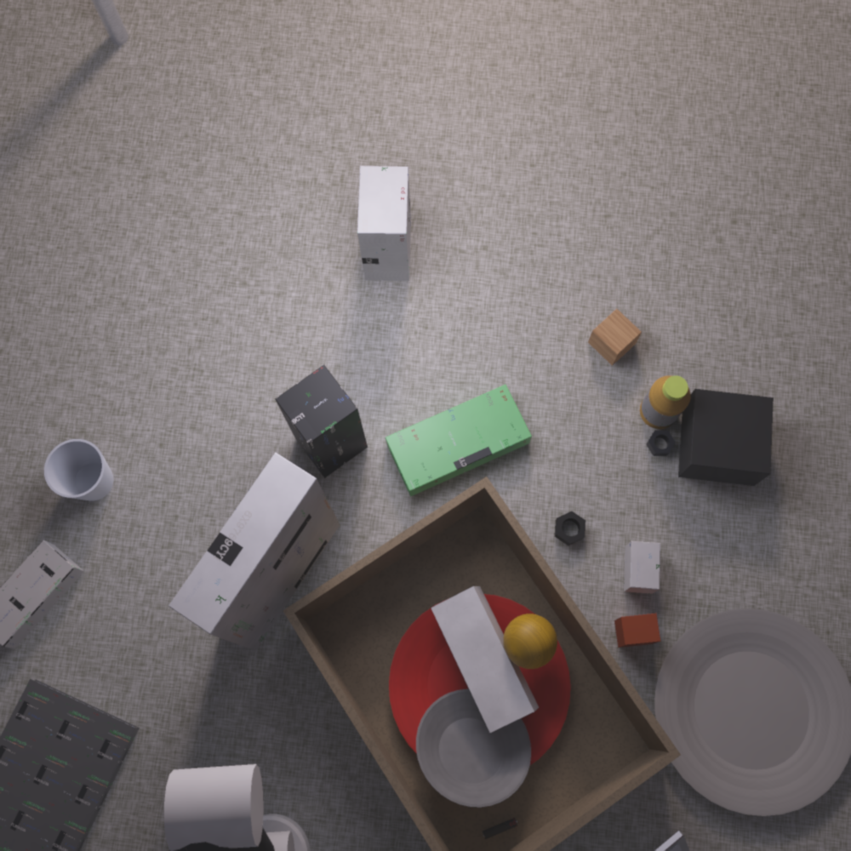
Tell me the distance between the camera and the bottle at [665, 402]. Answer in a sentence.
The bottle at [665, 402] lies at roughly 137 centimetres from the camera.
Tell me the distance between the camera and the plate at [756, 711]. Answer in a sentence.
The plate at [756, 711] lies at roughly 135 centimetres from the camera.
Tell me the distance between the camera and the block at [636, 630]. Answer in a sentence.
The block at [636, 630] lies at roughly 133 centimetres from the camera.
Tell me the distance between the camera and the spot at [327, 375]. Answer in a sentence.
The spot at [327, 375] lies at roughly 128 centimetres from the camera.
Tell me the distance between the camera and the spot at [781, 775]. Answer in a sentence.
The spot at [781, 775] lies at roughly 132 centimetres from the camera.
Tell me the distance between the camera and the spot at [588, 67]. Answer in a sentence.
The spot at [588, 67] lies at roughly 161 centimetres from the camera.
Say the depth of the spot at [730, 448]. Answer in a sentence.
The distance from the camera to the spot at [730, 448] comes out to 137 centimetres.
